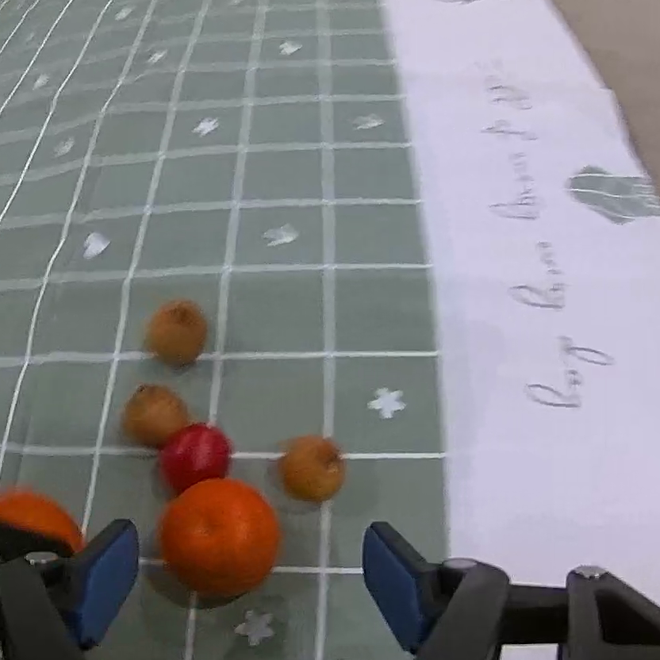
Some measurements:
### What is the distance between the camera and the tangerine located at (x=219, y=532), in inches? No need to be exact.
About 8 in

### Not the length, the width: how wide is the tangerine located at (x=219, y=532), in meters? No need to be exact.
About 0.04 m

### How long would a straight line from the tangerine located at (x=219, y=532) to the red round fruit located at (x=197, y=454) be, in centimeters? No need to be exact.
About 4 cm

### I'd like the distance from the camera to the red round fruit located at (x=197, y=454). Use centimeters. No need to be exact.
About 23 cm

